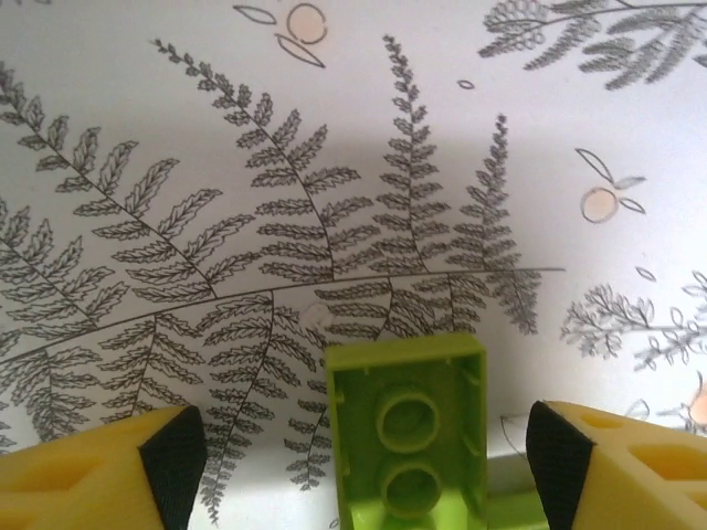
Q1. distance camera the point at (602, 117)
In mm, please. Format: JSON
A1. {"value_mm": 93}

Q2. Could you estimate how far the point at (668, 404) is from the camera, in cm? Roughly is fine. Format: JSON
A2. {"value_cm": 11}

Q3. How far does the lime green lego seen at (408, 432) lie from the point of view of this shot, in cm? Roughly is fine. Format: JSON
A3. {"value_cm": 9}

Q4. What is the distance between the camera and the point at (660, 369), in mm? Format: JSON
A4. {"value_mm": 107}

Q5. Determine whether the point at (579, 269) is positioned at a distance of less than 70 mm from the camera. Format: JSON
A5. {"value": false}

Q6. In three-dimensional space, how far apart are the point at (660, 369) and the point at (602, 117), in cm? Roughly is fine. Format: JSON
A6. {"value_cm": 6}

